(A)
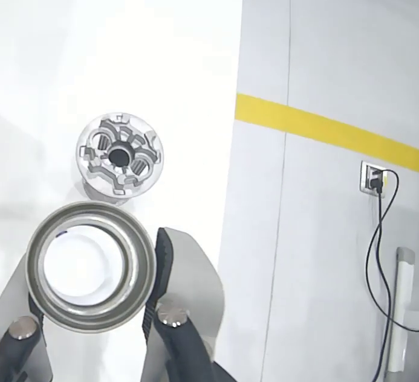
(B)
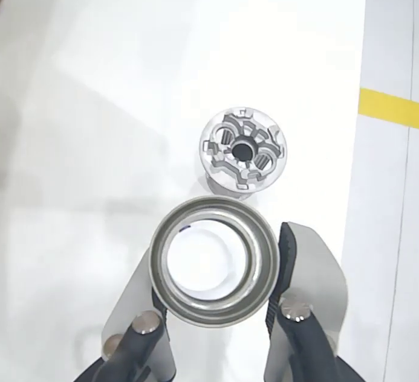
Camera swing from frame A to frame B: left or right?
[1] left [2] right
[1]
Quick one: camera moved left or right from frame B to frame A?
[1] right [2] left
[1]
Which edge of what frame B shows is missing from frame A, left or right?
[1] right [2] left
[2]
